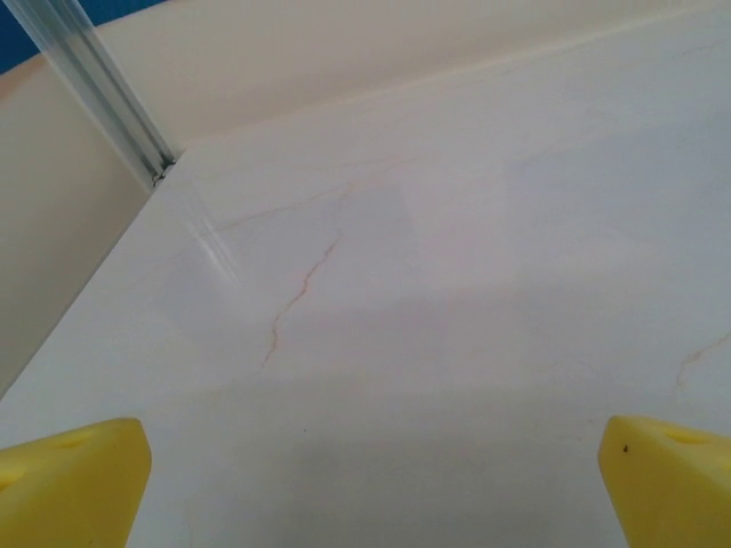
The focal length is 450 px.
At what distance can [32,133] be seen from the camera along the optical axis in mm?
403

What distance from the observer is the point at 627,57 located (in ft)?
1.163

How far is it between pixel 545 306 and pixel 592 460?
2.86 inches

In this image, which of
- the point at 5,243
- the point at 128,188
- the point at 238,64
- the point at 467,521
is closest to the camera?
the point at 467,521

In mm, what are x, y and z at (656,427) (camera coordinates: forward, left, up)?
(81, -53, -29)

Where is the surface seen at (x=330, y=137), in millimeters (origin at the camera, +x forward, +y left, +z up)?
(411, 33, 122)

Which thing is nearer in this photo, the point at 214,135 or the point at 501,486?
the point at 501,486

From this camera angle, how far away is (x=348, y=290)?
256 millimetres

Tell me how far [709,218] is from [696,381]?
0.315 feet

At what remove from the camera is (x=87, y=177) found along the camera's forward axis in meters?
0.453

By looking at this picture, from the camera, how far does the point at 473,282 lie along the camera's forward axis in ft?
0.761

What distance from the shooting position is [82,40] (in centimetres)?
44.3

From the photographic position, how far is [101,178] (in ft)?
1.544

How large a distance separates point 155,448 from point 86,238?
1.004 feet

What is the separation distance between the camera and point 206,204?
387mm

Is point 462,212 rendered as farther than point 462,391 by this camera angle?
Yes

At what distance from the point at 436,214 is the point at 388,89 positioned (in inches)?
8.87

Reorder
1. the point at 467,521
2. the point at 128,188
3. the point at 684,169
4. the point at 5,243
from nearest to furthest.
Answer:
1. the point at 467,521
2. the point at 684,169
3. the point at 5,243
4. the point at 128,188

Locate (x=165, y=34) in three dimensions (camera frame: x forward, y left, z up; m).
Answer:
(0.446, 0.202, 0.237)

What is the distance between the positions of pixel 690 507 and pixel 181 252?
1.102 ft

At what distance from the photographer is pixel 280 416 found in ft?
0.682

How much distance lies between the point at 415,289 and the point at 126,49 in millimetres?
425

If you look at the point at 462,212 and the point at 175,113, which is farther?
the point at 175,113
